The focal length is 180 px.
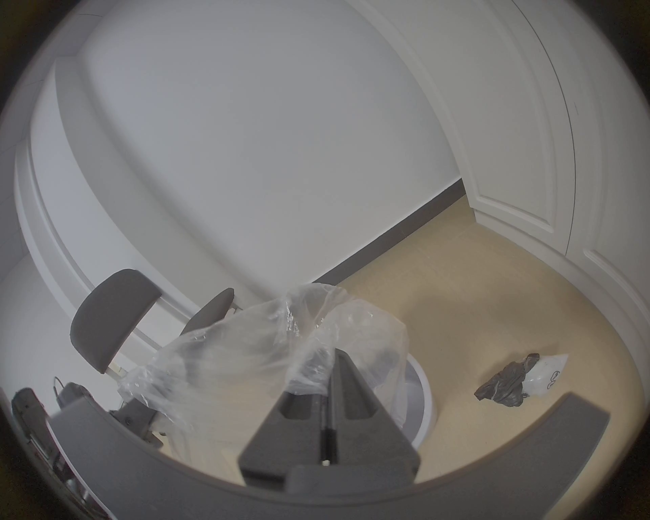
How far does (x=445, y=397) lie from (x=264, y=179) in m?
0.904

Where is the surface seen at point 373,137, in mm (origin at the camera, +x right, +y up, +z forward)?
(191, 482, 586)

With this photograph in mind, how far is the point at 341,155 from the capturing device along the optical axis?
61.6 centimetres

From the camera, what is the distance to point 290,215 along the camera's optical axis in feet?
2.367

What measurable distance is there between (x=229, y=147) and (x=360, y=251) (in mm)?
728

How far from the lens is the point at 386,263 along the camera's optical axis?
2.556ft

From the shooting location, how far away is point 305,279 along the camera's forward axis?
34.98 inches

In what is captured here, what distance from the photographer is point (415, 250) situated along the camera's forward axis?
71.4cm

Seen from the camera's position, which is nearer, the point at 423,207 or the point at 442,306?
the point at 442,306

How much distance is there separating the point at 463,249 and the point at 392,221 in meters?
0.333

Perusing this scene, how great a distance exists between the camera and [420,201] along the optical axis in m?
0.727

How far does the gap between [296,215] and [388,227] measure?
1.394 ft

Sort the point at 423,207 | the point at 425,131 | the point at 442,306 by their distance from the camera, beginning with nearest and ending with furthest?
the point at 442,306, the point at 425,131, the point at 423,207

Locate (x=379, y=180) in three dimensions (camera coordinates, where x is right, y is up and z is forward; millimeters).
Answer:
(226, 333, 674)

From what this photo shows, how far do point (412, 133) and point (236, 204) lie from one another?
31.33 inches

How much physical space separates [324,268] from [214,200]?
0.597m

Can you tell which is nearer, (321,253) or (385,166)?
(385,166)

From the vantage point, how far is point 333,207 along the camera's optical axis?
0.720m

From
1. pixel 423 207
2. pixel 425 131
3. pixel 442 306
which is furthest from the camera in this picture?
pixel 423 207

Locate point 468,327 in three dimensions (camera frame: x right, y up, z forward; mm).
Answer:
(392, -181, 377)

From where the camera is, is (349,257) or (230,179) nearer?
(230,179)

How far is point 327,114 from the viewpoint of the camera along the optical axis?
53.5 cm

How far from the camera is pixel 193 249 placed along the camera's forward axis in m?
0.691
